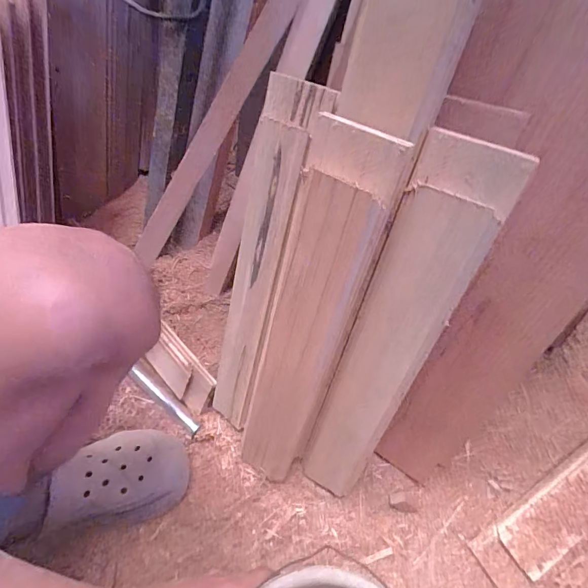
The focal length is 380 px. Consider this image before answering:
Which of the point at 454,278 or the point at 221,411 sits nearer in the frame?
the point at 454,278

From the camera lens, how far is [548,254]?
1.055 feet

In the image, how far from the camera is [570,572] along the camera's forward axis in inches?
18.48

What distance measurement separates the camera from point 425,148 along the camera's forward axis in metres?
0.28

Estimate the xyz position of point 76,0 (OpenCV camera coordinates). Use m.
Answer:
(-0.367, -0.496, 0.644)

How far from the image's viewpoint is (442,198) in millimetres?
281

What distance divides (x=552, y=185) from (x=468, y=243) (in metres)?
0.09

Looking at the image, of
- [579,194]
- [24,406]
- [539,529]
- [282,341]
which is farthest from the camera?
[539,529]

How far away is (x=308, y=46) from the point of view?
1.982 feet

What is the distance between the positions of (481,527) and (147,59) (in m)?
0.87

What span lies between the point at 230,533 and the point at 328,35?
0.67 metres

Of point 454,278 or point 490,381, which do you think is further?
point 490,381

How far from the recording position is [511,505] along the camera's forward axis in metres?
0.52

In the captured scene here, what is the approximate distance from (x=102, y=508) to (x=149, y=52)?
0.68 meters

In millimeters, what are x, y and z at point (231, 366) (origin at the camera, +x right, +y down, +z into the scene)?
(-83, 96, 508)

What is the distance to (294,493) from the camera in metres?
0.51

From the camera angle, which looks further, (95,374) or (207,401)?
(207,401)

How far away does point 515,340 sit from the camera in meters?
0.39

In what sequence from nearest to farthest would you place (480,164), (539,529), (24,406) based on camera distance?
1. (24,406)
2. (480,164)
3. (539,529)

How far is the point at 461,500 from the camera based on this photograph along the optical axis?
1.716 ft

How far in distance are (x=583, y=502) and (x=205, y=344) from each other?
1.886 ft

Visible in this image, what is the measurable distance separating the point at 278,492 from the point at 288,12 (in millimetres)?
621

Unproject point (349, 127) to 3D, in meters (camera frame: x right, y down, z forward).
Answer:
(0.040, -0.118, 0.272)
